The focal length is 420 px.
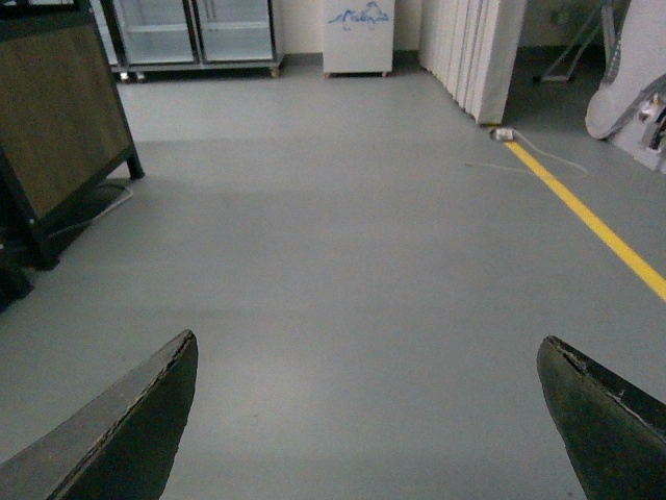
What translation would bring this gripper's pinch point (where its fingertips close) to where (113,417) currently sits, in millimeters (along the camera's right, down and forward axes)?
(-45, 5, -31)

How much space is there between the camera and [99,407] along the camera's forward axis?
0.07 meters

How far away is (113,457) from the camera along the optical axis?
0.07 metres

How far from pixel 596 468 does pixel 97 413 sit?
94 mm

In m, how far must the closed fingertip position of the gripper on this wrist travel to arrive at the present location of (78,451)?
0.06

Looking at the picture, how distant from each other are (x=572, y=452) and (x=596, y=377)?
1.9 cm

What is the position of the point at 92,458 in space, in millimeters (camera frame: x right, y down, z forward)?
(-37, 31, 63)

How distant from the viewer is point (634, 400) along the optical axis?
0.07 meters

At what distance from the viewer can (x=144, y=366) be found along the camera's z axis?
8.3 centimetres

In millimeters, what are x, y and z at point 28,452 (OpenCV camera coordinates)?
(-47, 30, 63)

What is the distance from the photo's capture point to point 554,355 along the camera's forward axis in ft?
0.30

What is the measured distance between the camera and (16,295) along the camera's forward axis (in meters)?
1.04

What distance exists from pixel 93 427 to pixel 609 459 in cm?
9.2

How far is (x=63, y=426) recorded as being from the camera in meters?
0.07

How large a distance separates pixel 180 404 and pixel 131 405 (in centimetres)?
1.7

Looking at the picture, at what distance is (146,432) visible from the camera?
7.6 cm

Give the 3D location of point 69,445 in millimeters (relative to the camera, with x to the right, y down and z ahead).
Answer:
(-41, 30, 64)

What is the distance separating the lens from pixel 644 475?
7.0 cm
